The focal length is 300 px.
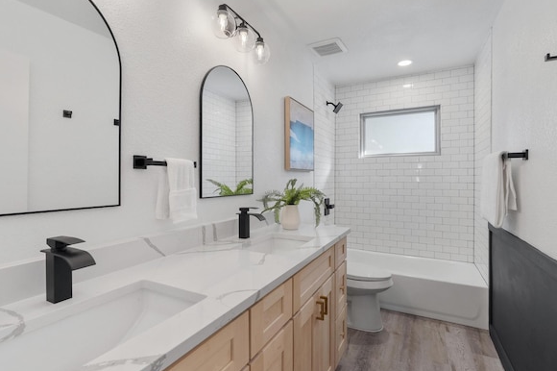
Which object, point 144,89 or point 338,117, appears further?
point 338,117

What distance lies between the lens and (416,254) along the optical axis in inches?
135

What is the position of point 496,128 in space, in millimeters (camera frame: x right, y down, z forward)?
(1669, -439, 2344)

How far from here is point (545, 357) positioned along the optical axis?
4.63 ft

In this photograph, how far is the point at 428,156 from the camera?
339 centimetres

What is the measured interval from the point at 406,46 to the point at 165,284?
2.80 meters

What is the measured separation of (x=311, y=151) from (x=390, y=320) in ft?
5.55

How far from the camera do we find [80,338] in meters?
0.77

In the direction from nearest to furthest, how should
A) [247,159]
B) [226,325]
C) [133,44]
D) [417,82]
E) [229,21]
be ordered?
[226,325], [133,44], [229,21], [247,159], [417,82]

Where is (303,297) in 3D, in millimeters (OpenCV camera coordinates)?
(109, 484, 1302)

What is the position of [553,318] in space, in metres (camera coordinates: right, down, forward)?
(1.20, 0.58, 1.33)

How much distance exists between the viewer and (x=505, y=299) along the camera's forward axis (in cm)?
205

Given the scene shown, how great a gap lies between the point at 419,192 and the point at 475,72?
134 cm

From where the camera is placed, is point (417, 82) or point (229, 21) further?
point (417, 82)

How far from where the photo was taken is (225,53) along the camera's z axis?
5.75 feet

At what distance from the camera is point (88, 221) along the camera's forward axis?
1051 millimetres

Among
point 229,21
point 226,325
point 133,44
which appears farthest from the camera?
point 229,21

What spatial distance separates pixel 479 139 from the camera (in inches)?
116

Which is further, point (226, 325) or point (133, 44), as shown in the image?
point (133, 44)

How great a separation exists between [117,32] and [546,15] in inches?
74.5

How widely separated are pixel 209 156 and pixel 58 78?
0.76 metres

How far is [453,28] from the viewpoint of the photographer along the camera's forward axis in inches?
95.2

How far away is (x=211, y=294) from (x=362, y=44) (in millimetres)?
2559
